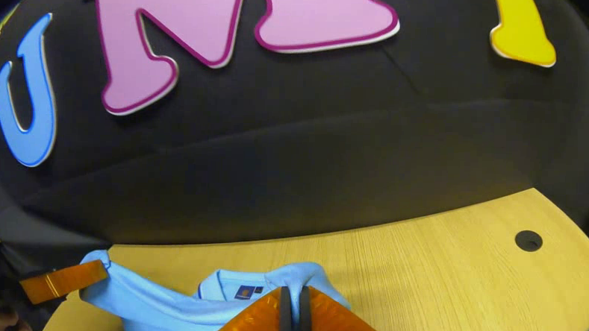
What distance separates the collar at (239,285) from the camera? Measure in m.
The collar at (239,285) appears at a camera distance of 0.336 m.
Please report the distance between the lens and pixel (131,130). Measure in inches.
The camera sees pixel (131,130) at a depth of 10.3 in.
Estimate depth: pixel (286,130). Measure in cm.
Pixel (286,130) appears at a camera distance of 27.5 cm.
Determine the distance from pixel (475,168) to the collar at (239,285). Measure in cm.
Taking depth into account, pixel (475,168) and the collar at (239,285) are 43.8 cm apart.
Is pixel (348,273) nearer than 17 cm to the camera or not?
No
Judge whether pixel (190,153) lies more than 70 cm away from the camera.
No
